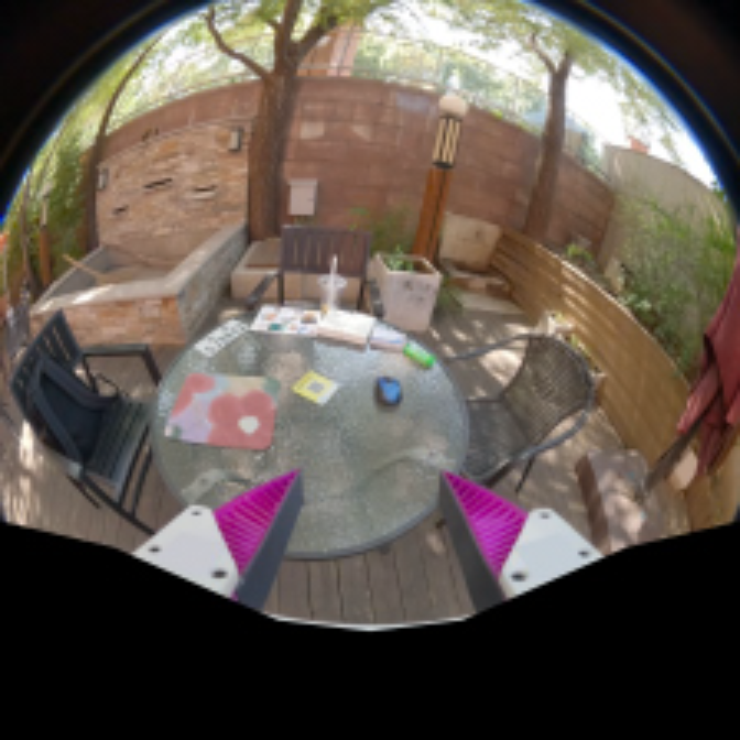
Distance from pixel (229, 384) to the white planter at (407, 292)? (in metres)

1.64 m

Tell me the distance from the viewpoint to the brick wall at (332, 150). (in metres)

2.66 m

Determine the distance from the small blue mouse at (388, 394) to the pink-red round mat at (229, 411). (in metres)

0.36 m

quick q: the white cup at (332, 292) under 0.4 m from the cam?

no

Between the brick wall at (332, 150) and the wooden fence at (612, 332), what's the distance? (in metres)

3.49 m

